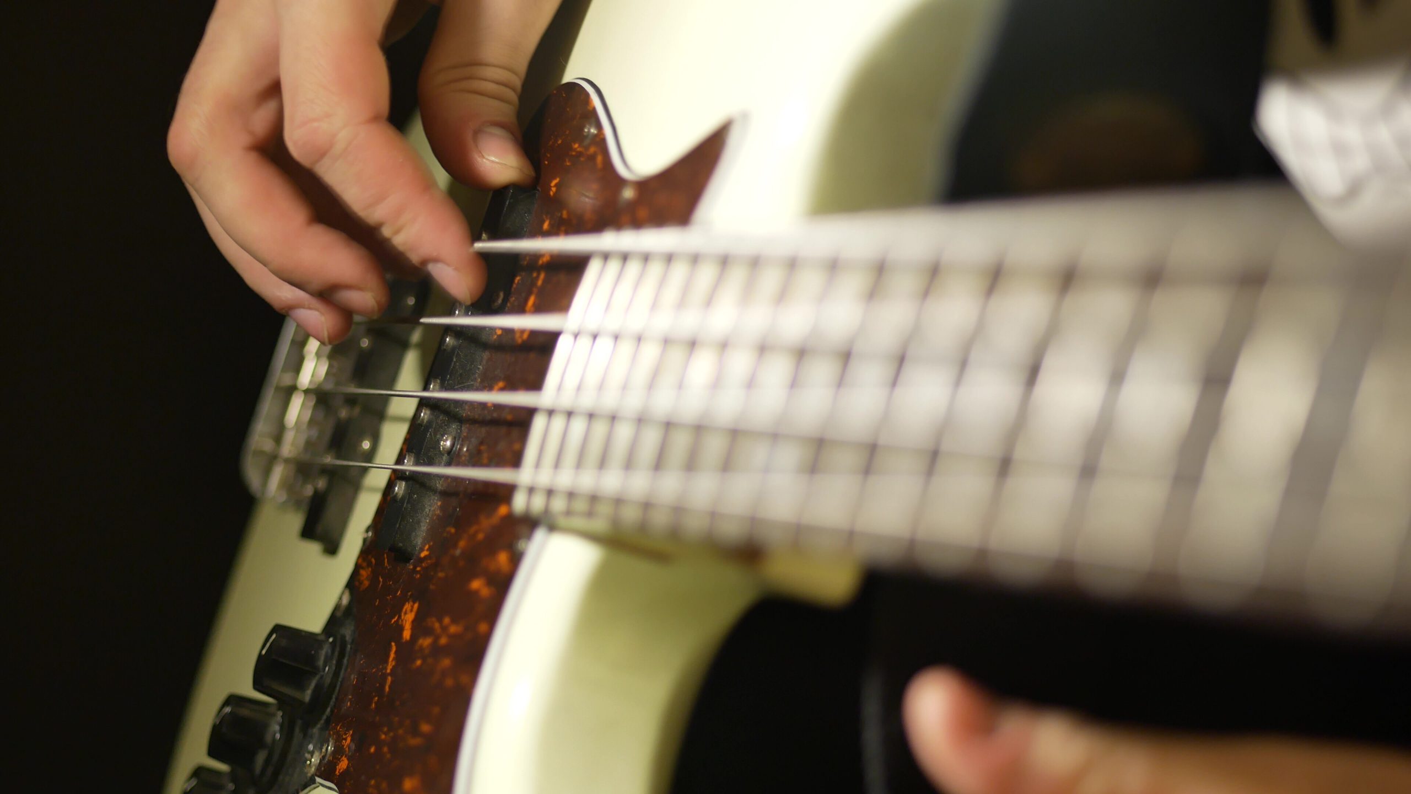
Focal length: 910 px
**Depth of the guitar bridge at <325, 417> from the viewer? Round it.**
0.27 metres

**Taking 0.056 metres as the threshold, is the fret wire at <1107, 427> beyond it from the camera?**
yep

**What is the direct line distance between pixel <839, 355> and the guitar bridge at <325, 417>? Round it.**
0.18 metres

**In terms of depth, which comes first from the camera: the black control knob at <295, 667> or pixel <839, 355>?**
pixel <839, 355>

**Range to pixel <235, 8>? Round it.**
0.24 metres

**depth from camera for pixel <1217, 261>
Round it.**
0.12 metres

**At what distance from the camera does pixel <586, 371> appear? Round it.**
0.18 metres

